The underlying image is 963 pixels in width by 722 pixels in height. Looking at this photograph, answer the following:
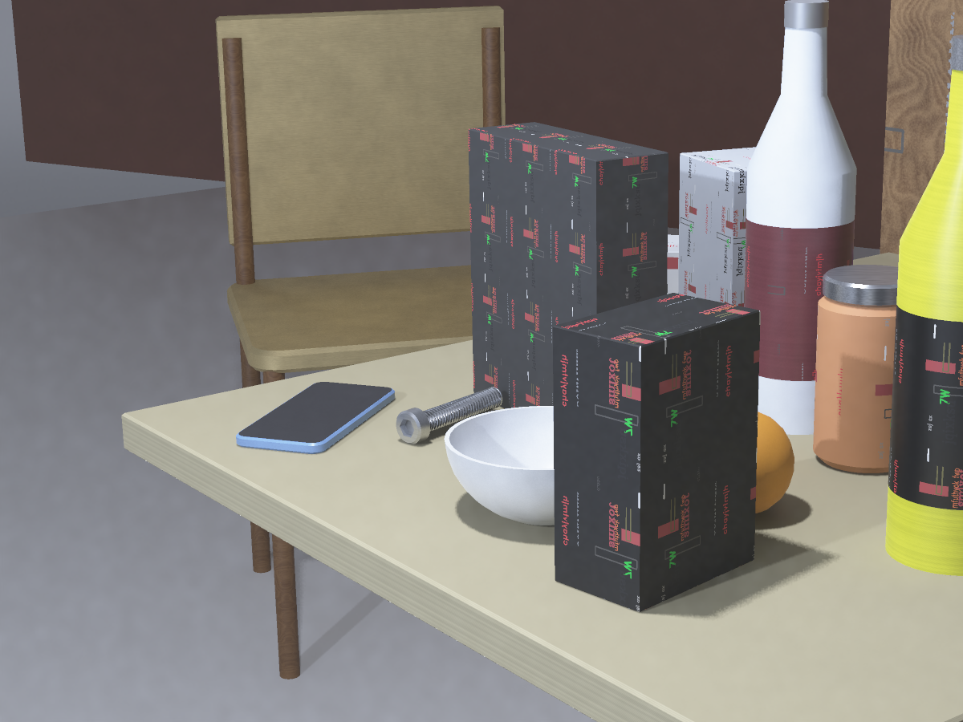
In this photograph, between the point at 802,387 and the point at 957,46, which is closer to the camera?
the point at 957,46

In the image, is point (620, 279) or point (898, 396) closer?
point (898, 396)

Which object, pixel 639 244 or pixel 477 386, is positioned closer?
pixel 639 244

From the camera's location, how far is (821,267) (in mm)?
1225

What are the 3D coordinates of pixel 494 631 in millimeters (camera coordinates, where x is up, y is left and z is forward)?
(-149, -7, 971)

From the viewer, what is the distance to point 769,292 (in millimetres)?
1238

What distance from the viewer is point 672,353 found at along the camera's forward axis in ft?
3.102

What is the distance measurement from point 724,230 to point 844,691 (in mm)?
531

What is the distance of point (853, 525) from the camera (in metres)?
1.088

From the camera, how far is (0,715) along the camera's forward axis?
229.6 centimetres

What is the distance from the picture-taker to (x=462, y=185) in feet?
8.714

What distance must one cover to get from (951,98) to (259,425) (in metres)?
0.553

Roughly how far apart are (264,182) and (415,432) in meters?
1.407

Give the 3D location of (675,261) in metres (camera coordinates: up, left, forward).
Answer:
(0.087, -0.168, 1.533)

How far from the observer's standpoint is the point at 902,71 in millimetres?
1764

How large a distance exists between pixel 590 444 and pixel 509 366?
0.348 m

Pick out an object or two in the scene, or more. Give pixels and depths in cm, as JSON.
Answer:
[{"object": "jar", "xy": [855, 367], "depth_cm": 115.4}, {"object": "phone", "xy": [315, 418], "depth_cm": 129.0}]

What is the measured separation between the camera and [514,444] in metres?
1.166
